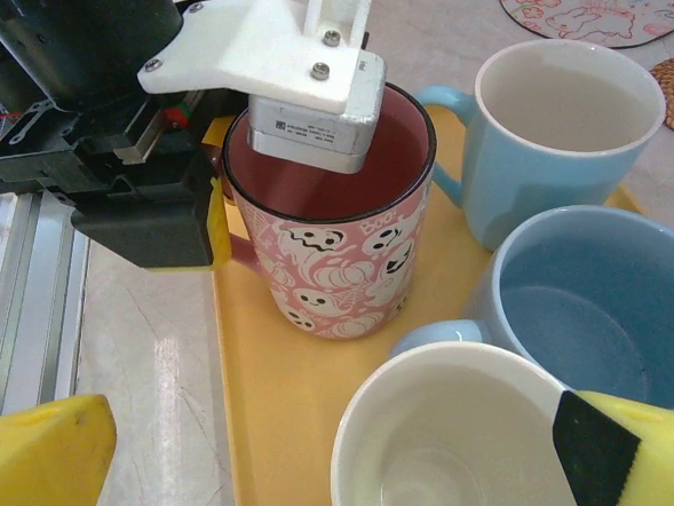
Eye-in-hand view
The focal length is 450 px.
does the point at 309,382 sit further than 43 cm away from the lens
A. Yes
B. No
B.
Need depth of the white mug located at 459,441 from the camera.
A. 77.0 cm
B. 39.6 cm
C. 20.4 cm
C.
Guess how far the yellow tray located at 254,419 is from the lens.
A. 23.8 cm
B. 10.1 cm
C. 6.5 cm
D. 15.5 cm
A.
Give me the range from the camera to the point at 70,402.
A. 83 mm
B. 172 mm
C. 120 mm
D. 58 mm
A.
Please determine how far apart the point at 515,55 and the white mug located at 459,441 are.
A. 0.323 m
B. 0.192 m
B.
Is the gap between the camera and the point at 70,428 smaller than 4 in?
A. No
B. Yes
B.
